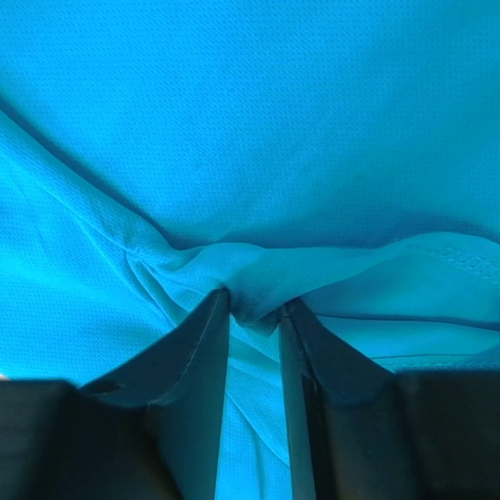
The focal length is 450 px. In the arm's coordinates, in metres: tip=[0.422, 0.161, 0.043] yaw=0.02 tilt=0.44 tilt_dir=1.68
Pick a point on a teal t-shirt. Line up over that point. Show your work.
Teal t-shirt: pixel (255, 276)
Spot straight below the gripper: (254, 289)
Gap right in the image ~ 0.000 m
Gap up in the image ~ 0.005 m
Image right, in the arm's axes = (cos(yaw), sin(yaw)) = (cos(0.02), sin(0.02)) = (1.000, 0.020)
Image up, in the arm's axes = (-sin(yaw), cos(yaw)) = (-0.020, 1.000)
Move = gap right * image right + gap up * image up = 0.000 * (1.000, 0.020) + 0.005 * (-0.020, 1.000) = (0.000, 0.005) m
New position = tip + move = (0.422, 0.161) + (0.000, 0.005) = (0.422, 0.166) m
Distance to move = sqrt(0.000**2 + 0.005**2) = 0.005 m
Already lined up (within 0.02 m)? 0.005 < 0.02, so yes
